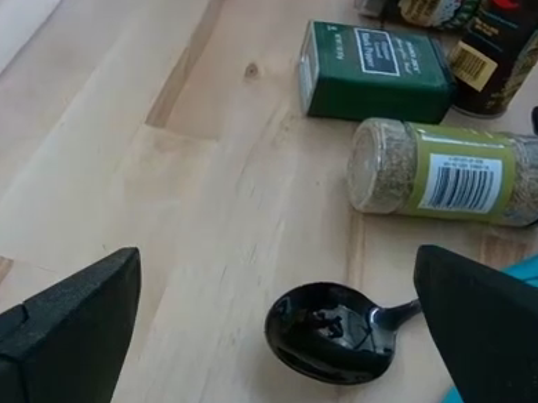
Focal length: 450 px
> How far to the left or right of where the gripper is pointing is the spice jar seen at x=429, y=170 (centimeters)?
right: 7.3 centimeters
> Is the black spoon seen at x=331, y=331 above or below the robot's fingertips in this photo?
below
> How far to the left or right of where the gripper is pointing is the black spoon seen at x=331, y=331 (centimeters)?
right: 2.3 centimeters
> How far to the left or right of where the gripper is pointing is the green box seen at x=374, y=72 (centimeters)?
right: 6.4 centimeters
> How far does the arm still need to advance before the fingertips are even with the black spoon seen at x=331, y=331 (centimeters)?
~3.6 centimeters
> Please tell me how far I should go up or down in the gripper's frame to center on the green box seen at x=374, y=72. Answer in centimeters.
up: 3.1 centimeters
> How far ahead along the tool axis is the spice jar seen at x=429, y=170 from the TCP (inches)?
~3.5 inches
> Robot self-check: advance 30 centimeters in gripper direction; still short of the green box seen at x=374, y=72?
no
